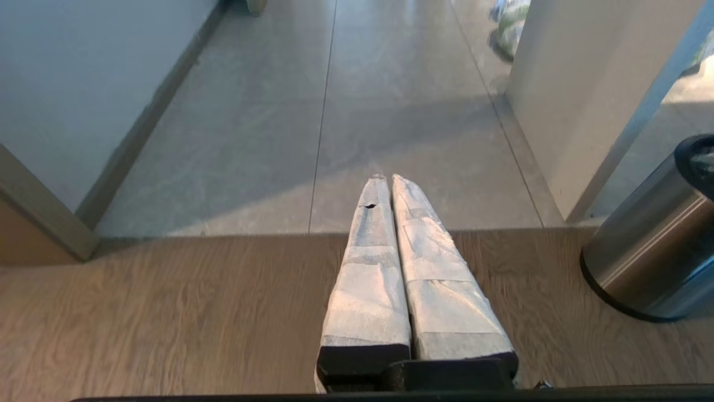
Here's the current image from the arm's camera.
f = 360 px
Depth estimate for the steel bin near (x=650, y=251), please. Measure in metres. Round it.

That's 0.67m.

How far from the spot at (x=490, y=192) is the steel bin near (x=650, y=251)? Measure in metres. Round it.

Roughly 0.42m.

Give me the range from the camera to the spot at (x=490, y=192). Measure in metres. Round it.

Approximately 1.03m.

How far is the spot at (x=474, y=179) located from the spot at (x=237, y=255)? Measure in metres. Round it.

My estimate is 0.70m.

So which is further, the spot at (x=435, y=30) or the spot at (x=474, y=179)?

Farther: the spot at (x=435, y=30)

